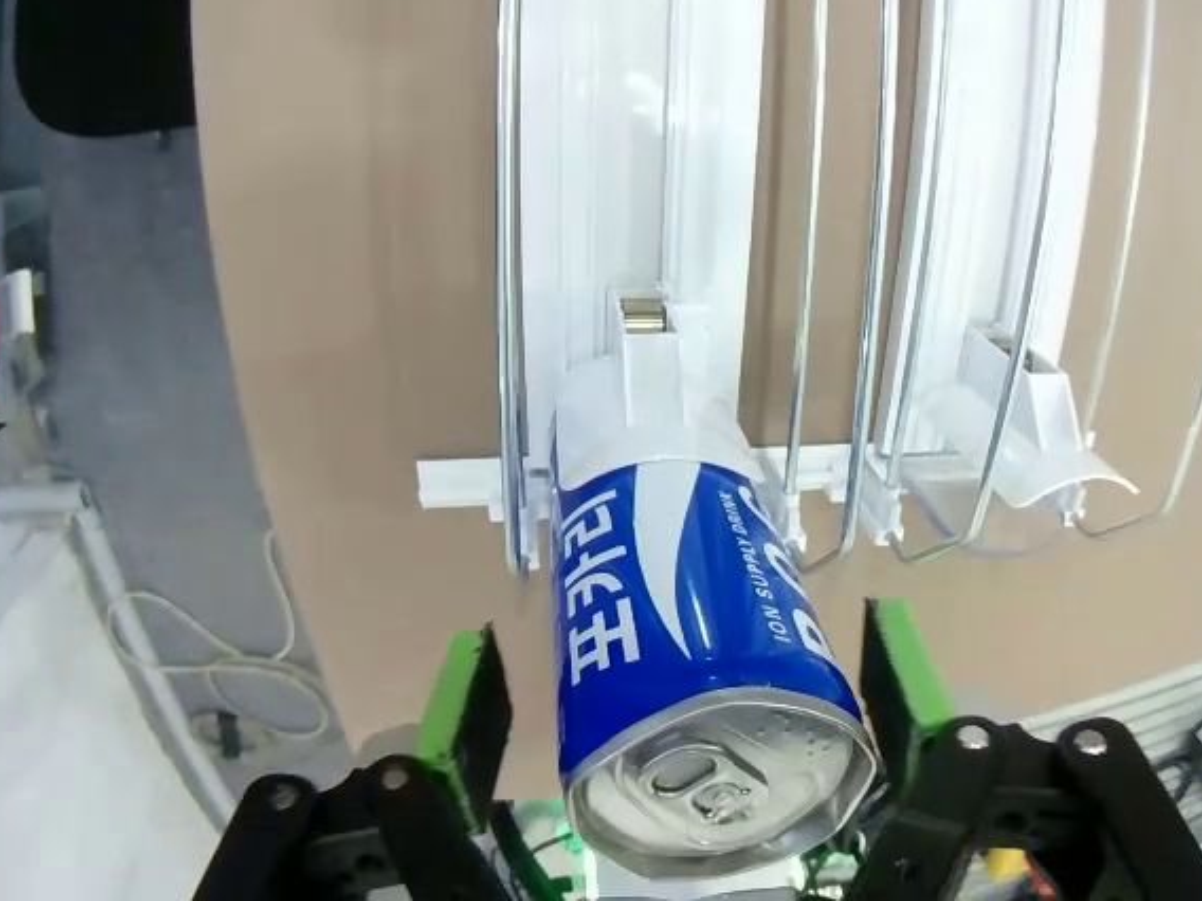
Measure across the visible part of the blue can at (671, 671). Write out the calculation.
Real span: about 4.4 cm
Endpoints: (559, 707), (817, 625)
Span in pixels = sqrt((817 - 559)^2 + (707 - 625)^2) = 271 px
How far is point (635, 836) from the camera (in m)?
0.115
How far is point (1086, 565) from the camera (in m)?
0.306
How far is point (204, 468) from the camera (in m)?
1.180
